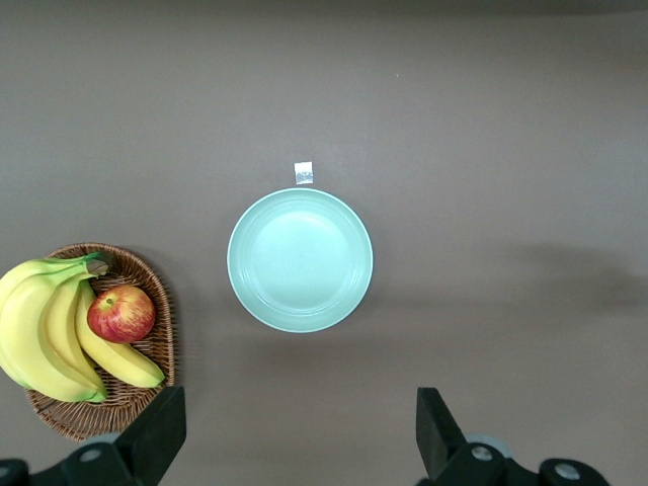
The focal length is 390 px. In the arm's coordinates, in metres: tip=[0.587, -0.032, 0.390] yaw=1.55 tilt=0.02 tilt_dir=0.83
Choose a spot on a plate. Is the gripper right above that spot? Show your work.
Plate: at (299, 260)
Going straight down, the gripper lands at: (316, 264)
Error right in the picture ~ -0.023 m
Error up in the picture ~ 0.006 m
Picture right, in the arm's axes = (cos(yaw), sin(yaw)) = (cos(1.55), sin(1.55)) = (0.021, 1.000)
Picture up, in the arm's axes = (-sin(yaw), cos(yaw)) = (-1.000, 0.021)
Move = error right * picture right + error up * picture up = -0.023 * (0.021, 1.000) + 0.006 * (-1.000, 0.021) = (-0.006, -0.023) m
New position = tip + move = (0.587, -0.032) + (-0.006, -0.023) = (0.581, -0.055) m
Distance to move = sqrt((-0.006)**2 + (-0.023)**2) = 0.024 m
Lined up (within 0.02 m)? 0.024 >= 0.02, so no
